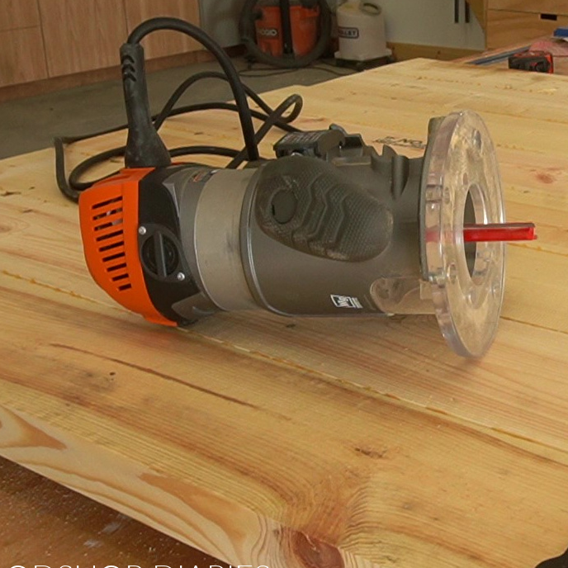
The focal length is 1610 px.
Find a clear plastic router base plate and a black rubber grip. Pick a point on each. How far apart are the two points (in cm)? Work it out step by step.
Clear plastic router base plate: at (444, 232), depth ≈ 97.7 cm
Black rubber grip: at (320, 210), depth ≈ 101.0 cm
Difference across the image ≈ 7.8 cm
Depth difference = 101.0 - 97.7 = 3.3 cm
Distance = √(difference across the image² + depth difference²) = √(7.8² + 3.3²) = 8.5 cm
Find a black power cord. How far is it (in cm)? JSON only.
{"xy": [149, 125], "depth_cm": 115.0}
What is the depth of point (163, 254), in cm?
105.6
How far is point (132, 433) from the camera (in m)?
0.994
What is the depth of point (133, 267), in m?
1.071
